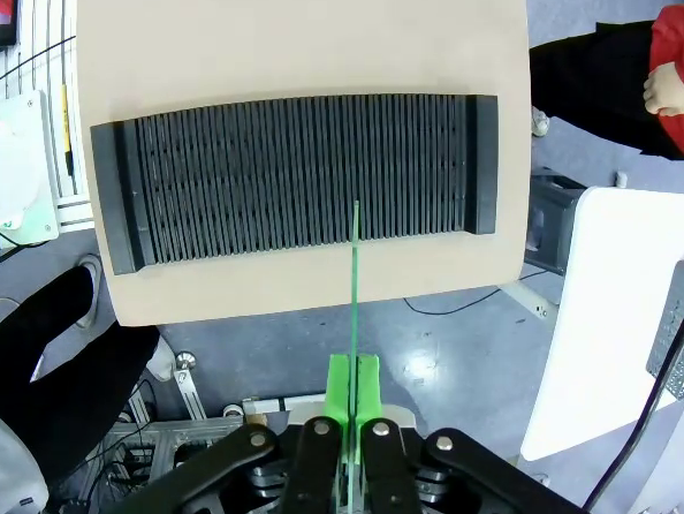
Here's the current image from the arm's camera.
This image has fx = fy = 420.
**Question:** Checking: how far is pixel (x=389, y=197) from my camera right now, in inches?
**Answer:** 19.7 in.

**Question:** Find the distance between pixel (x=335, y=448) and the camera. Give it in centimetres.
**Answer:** 9.5 cm.

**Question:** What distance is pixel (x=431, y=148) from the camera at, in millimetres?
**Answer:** 490 mm.

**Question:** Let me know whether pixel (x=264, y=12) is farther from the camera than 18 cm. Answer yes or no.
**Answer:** Yes.

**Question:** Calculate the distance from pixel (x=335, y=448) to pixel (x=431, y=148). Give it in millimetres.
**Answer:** 450 mm.

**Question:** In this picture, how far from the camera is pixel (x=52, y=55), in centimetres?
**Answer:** 48.2 cm.

